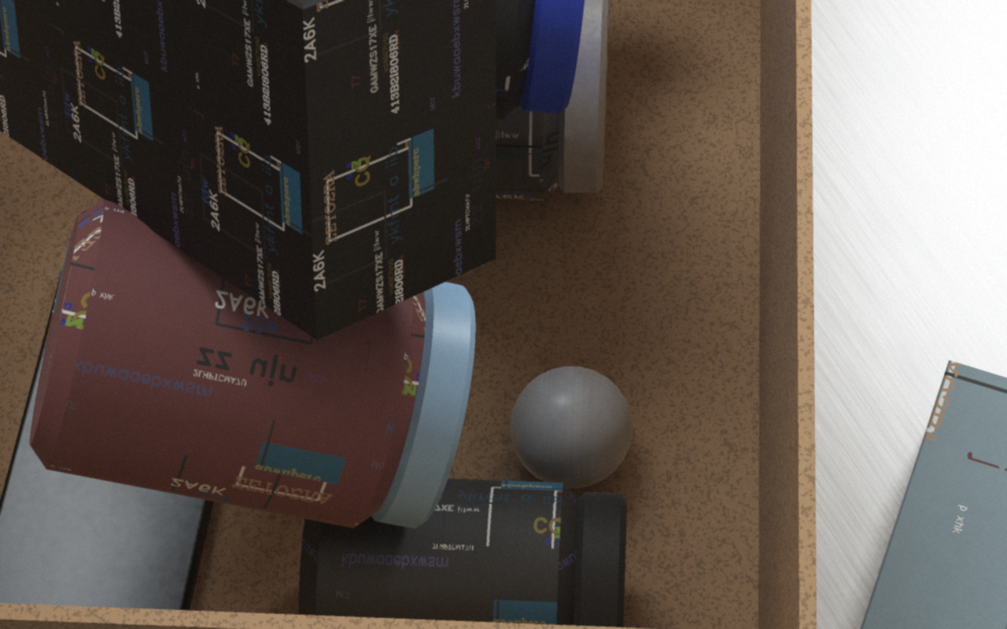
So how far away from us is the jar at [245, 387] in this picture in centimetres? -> Around 74.0 cm.
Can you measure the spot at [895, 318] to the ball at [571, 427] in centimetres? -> It comes to 13.4 cm.
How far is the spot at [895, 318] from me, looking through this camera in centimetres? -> 91.5 cm or so.
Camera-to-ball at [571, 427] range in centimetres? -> Close to 85.1 cm.
